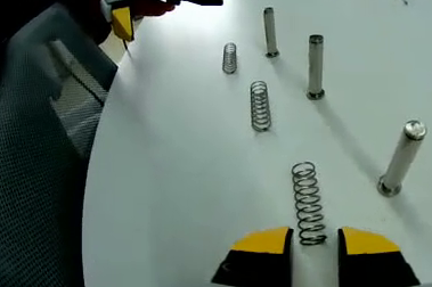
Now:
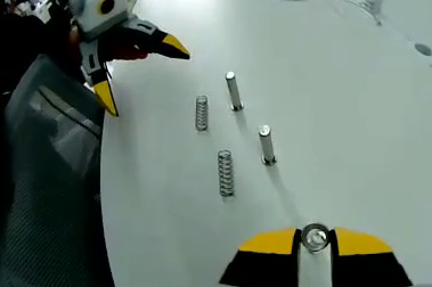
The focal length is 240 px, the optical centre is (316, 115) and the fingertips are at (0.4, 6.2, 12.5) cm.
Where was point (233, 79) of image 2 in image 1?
[270, 12]
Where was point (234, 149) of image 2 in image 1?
[269, 88]
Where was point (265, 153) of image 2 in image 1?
[309, 88]
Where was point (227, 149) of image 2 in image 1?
[261, 87]
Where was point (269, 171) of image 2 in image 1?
[315, 105]
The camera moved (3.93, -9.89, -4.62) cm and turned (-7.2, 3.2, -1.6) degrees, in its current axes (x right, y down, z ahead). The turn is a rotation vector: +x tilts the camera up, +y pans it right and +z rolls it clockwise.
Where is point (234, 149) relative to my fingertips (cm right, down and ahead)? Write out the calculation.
Match in image 1: (269, 88)
Lens distortion: small
Corrected for the turn = (269, 88) rotated by (7.2, -3.2, 1.6) degrees = (255, 55)
Parallax in y = 55 - 149 = -94 px
Pixels from centre = 55 - 115 = -60 px
Depth = (focal length × move down - pixels from centre × move ahead) / parallax = (240 × (-9.89) - (-60) × (-4.62)) / (-94) = (-2373.6 - 277.2) / (-94) = -2650.8 / (-94) = 28.2 cm
Right of the camera ≈ -10.2 cm
Down from the camera ≈ 4.2 cm
From the fingertips = (right, down, depth) - fingertips = (-10.2, 4.2, 28.2) - (0.4, 6.2, 12.5) = (-10.6, -2.0, 15.7) cm
Between the fingers? no
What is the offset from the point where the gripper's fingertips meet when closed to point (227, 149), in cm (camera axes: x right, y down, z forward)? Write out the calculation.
Match in image 1: (261, 87)
Lens distortion: small
Corrected for the turn = (261, 87) rotated by (7.2, -3.2, 1.6) degrees = (246, 53)
Parallax in y = 53 - 149 = -96 px
Pixels from centre = 53 - 115 = -62 px
Depth = (focal length × move down - pixels from centre × move ahead) / parallax = (240 × (-9.89) - (-62) × (-4.62)) / (-96) = (-2373.6 - 286.44) / (-96) = -2660.04 / (-96) = 27.7 cm
Right of the camera ≈ -10.9 cm
Down from the camera ≈ 4.1 cm
From the fingertips = (right, down, depth) - fingertips = (-10.9, 4.1, 27.7) - (0.4, 6.2, 12.5) = (-11.3, -2.1, 15.2) cm
Between the fingers? no
